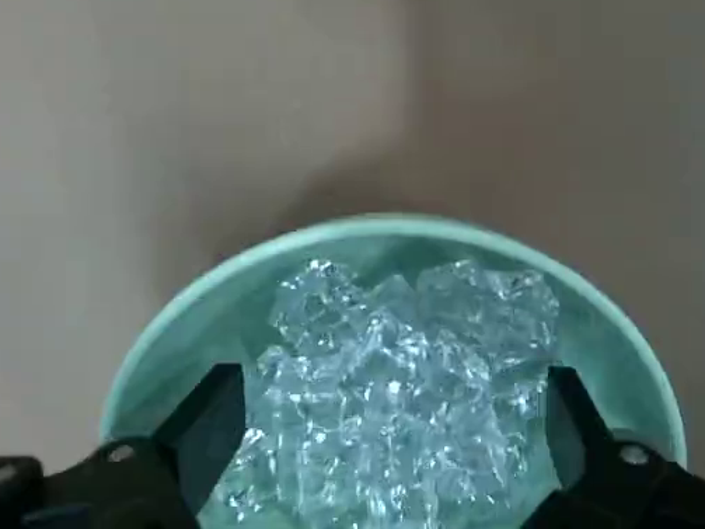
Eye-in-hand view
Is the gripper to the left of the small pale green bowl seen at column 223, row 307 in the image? no
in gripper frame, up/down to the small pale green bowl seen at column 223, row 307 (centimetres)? up 2.6
